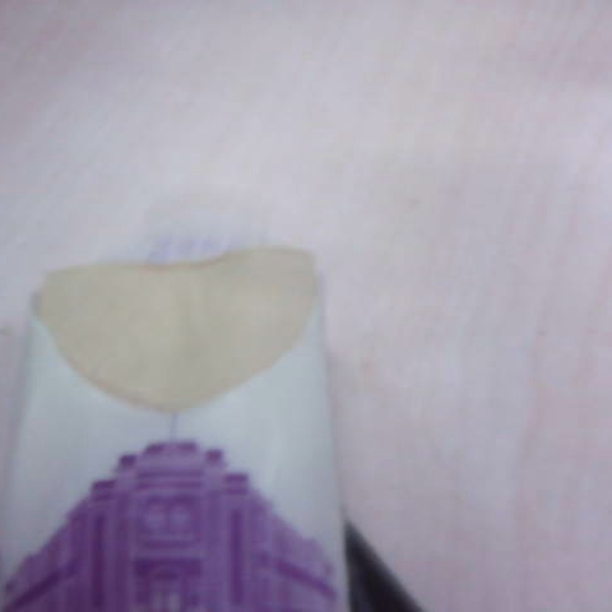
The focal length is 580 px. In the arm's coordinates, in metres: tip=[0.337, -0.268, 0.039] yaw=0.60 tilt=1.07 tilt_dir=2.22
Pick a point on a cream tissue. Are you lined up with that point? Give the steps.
Cream tissue: pixel (174, 325)
Spot straight below the gripper: (185, 539)
Error right in the picture ≈ 0.000 m
Error up in the picture ≈ 0.029 m
Picture right, in the arm's axes = (cos(yaw), sin(yaw)) = (cos(0.60), sin(0.60)) = (0.825, 0.565)
Picture up, in the arm's axes = (-sin(yaw), cos(yaw)) = (-0.565, 0.825)
Move = error right · picture right + error up · picture up = 0.000 · (0.825, 0.565) + 0.029 · (-0.565, 0.825) = (-0.016, 0.024) m
New position = tip + move = (0.337, -0.268) + (-0.016, 0.024) = (0.321, -0.244) m
Distance to move = √((-0.016)² + 0.024²) = 0.029 m
Lined up (within 0.02 m)? 0.029 ≥ 0.02, so no
